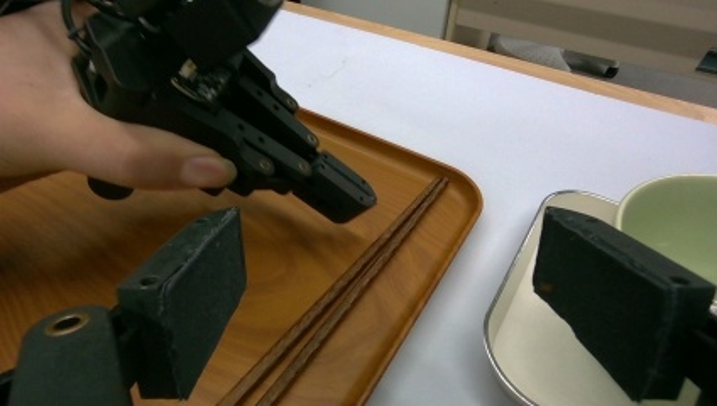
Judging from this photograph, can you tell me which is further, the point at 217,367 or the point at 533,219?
the point at 533,219

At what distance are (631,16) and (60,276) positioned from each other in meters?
1.460

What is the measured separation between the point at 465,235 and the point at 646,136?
0.751 feet

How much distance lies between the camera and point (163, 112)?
0.456 ft

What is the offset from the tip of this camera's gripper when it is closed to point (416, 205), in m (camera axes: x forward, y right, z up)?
(0.126, 0.030, 0.007)

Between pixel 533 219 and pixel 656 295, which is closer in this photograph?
pixel 656 295

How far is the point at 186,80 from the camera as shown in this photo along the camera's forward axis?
0.144 metres

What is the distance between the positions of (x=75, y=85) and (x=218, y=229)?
10.8cm

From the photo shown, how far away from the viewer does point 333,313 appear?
182 millimetres

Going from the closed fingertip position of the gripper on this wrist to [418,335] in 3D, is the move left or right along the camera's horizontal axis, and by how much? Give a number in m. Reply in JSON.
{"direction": "right", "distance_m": 0.021}

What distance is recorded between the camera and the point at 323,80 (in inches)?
14.82

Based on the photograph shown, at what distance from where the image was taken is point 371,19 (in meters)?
1.538

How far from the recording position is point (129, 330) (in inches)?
2.44

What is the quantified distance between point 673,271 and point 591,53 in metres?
1.451

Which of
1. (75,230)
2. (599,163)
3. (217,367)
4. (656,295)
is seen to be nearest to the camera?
(656,295)

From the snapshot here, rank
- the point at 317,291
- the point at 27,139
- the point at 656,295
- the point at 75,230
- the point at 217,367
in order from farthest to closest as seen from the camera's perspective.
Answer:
the point at 75,230, the point at 317,291, the point at 217,367, the point at 27,139, the point at 656,295

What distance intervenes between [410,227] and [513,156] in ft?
0.405

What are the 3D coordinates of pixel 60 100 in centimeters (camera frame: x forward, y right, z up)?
(13.6, -11.1, 3.9)

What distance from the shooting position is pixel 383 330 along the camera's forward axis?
0.177m

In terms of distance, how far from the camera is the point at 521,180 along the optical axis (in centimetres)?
26.8

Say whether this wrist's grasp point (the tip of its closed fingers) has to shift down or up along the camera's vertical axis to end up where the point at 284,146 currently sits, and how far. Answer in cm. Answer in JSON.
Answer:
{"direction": "up", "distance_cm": 3.8}

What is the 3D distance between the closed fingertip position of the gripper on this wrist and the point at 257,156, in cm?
7.7

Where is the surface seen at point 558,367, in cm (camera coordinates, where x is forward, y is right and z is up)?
(16.7, 9.3, -7.5)

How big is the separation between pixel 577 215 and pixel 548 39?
56.58 inches

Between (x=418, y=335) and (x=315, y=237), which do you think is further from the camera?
(x=315, y=237)

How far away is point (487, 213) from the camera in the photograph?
0.793 ft

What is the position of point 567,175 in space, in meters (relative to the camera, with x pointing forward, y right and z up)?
(0.274, 0.158, 0.022)
